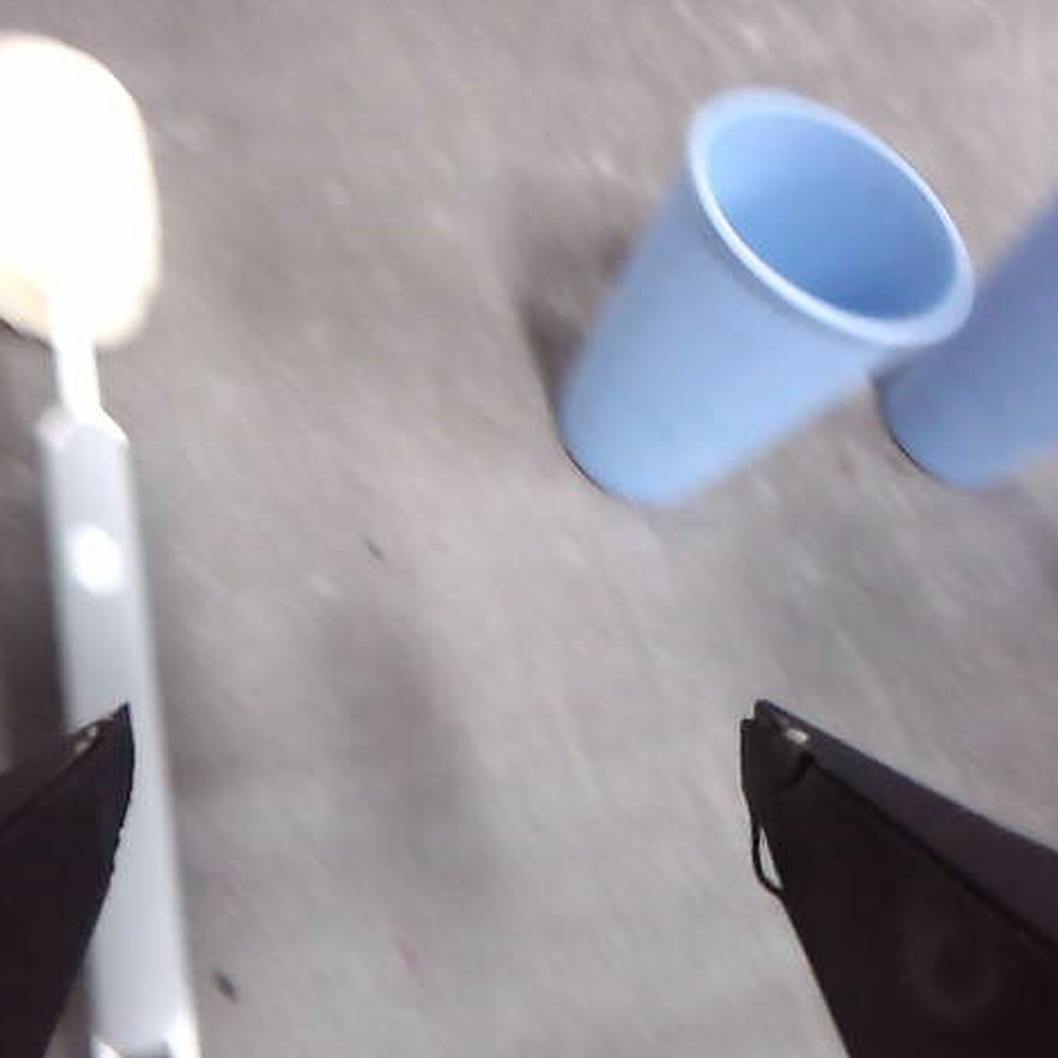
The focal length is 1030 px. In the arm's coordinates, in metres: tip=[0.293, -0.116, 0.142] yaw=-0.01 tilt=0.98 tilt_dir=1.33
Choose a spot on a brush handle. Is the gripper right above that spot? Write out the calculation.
Brush handle: at (105, 649)
Spot straight below the gripper: (256, 951)
Error right in the picture ≈ -0.045 m
Error up in the picture ≈ 0.062 m
Picture right, in the arm's axes = (cos(yaw), sin(yaw)) = (cos(-0.01), sin(-0.01)) = (1.000, -0.010)
Picture up, in the arm's axes = (-sin(yaw), cos(yaw)) = (0.010, 1.000)
Move = error right * picture right + error up * picture up = -0.045 * (1.000, -0.010) + 0.062 * (0.010, 1.000) = (-0.044, 0.062) m
Target = tip + move = (0.293, -0.116) + (-0.044, 0.062) = (0.249, -0.054) m
Distance to move = sqrt((-0.044)^2 + 0.062^2) = 0.076 m
Lined up (within 0.02 m)? 0.076 >= 0.02, so no
